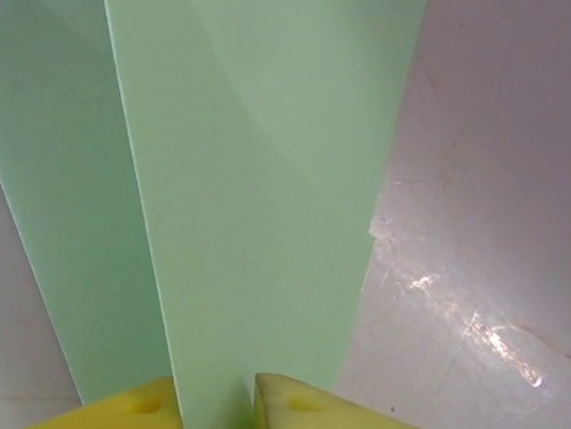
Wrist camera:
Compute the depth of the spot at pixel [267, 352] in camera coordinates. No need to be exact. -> Roughly 11 centimetres.
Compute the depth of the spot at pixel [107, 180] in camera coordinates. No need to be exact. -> Roughly 12 centimetres.
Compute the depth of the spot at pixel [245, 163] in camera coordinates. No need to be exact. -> Roughly 13 centimetres.
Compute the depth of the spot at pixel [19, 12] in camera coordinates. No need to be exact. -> Roughly 12 centimetres.
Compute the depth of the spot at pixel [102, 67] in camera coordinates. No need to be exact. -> Roughly 12 centimetres.
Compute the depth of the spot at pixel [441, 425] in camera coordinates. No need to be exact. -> Roughly 12 centimetres.
